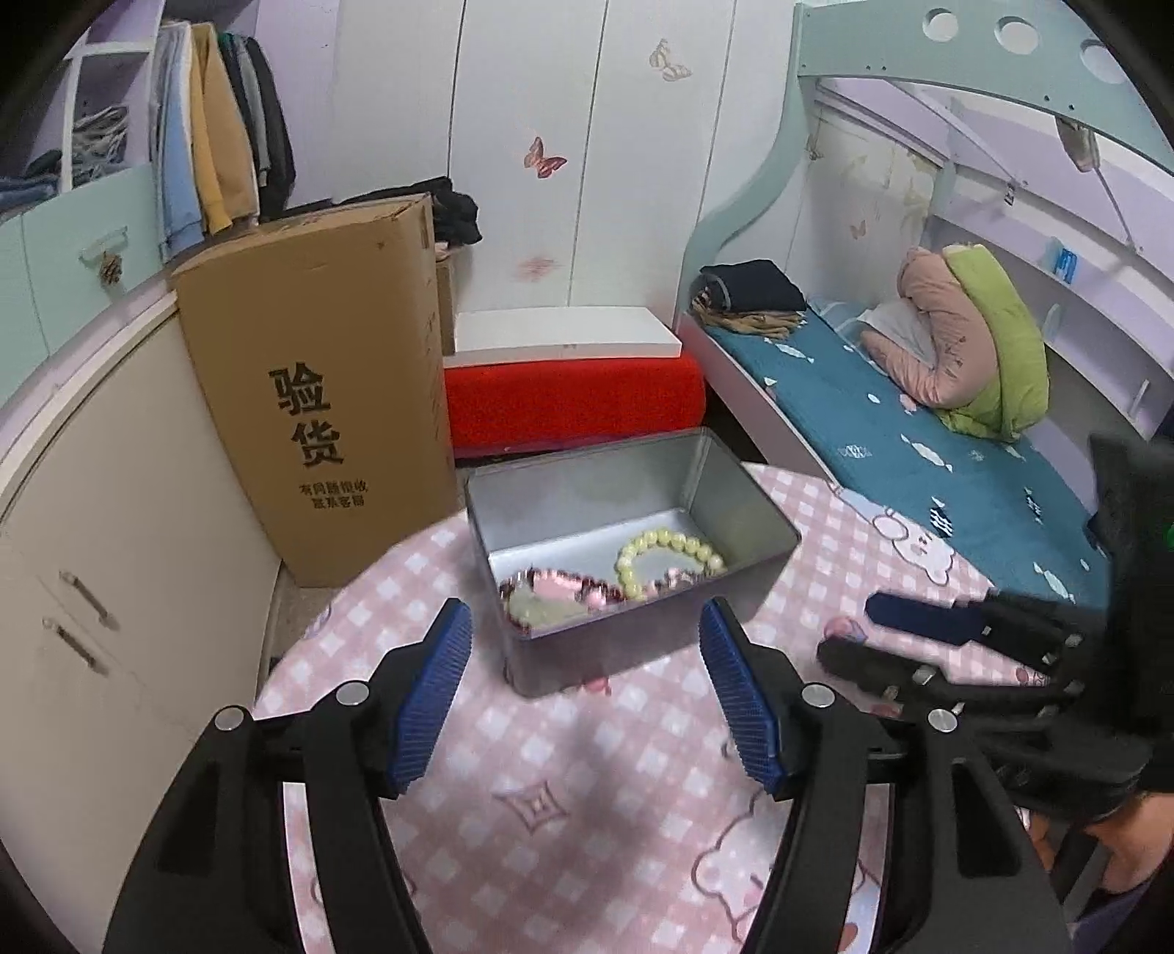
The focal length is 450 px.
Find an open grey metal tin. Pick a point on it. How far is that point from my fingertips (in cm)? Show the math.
Where the fingertips would meet: pixel (589, 610), depth ≈ 13.1 cm
Open grey metal tin: pixel (741, 506), depth ≈ 24.5 cm
Forward = object depth - fingertip depth = 24.5 - 13.1 = 11.4 cm
Right of the fingertips ≈ 8.5 cm
Down from the fingertips ≈ -2.6 cm
Straight-line distance = √(forward² + right² + down²) = √(11.4² + 8.5² + (-2.6)²) = 14.5 cm
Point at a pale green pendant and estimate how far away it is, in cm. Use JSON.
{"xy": [543, 609], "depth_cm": 23.7}
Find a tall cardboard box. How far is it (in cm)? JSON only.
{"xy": [315, 381], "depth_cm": 66.4}
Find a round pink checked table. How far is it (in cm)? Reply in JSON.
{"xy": [587, 792], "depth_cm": 17.2}
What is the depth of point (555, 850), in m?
0.150
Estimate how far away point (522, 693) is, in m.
0.199
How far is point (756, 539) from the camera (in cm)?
23.8
